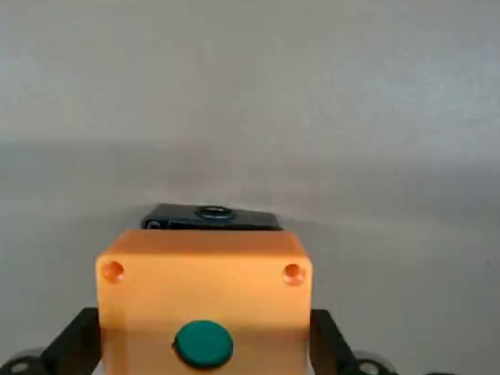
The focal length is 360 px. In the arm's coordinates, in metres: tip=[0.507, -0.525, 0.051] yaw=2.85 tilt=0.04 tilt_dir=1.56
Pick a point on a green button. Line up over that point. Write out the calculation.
Green button: pixel (205, 344)
Going straight down, the gripper lands at: (208, 314)
Offset right in the image ≈ 0.000 m
Offset up in the image ≈ 0.002 m
Image right, in the arm's axes = (cos(yaw), sin(yaw)) = (cos(2.85), sin(2.85)) = (-0.958, 0.287)
Image up, in the arm's axes = (-sin(yaw), cos(yaw)) = (-0.287, -0.958)
Move = offset right * image right + offset up * image up = 0.000 * (-0.958, 0.287) + 0.002 * (-0.287, -0.958) = (-0.001, -0.002) m
Goal = tip + move = (0.507, -0.525) + (-0.001, -0.002) = (0.506, -0.527) m
Distance to move = sqrt((-0.001)^2 + (-0.002)^2) = 0.002 m
Lined up before moving (within 0.02 m)? 0.002 < 0.02, so yes
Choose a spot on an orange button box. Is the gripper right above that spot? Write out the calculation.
Orange button box: pixel (203, 268)
Going straight down, the gripper lands at: (208, 314)
Offset right in the image ≈ 0.000 m
Offset up in the image ≈ 0.031 m
Image right, in the arm's axes = (cos(yaw), sin(yaw)) = (cos(2.85), sin(2.85)) = (-0.958, 0.287)
Image up, in the arm's axes = (-sin(yaw), cos(yaw)) = (-0.287, -0.958)
Move = offset right * image right + offset up * image up = 0.000 * (-0.958, 0.287) + 0.031 * (-0.287, -0.958) = (-0.009, -0.030) m
Goal = tip + move = (0.507, -0.525) + (-0.009, -0.030) = (0.498, -0.555) m
Distance to move = sqrt((-0.009)^2 + (-0.030)^2) = 0.031 m
Lined up (within 0.02 m)? 0.031 >= 0.02, so no
